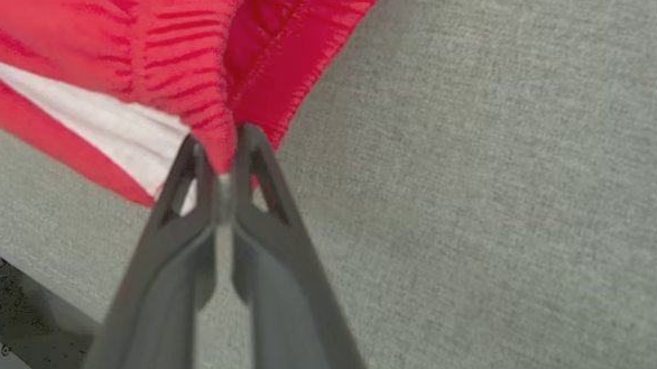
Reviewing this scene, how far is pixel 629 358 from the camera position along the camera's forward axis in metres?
0.18

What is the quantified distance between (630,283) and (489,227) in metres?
0.04

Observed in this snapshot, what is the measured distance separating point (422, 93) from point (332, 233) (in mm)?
55

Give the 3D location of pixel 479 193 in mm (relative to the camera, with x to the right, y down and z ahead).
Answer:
(44, 2, 184)

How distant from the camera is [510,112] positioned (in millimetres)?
182

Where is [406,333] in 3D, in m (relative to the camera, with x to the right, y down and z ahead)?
(0.023, 0.046, 0.191)

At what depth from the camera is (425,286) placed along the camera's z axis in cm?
18.9

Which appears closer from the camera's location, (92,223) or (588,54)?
(588,54)

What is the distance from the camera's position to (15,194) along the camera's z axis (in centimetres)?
22.7

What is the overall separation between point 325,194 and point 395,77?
0.148 feet

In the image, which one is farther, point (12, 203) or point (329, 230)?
point (12, 203)

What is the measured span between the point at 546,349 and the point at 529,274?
0.02 metres

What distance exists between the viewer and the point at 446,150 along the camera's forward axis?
0.610ft

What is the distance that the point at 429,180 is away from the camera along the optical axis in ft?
0.61

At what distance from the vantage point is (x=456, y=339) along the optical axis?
7.40 inches

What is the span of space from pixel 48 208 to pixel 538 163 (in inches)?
7.26

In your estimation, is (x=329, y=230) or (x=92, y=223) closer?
(x=329, y=230)

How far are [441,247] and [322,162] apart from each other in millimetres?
45

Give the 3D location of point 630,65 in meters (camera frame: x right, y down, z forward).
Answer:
(0.085, -0.035, 0.176)

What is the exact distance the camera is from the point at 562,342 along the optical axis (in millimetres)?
181

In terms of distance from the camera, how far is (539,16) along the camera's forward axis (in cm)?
18.1
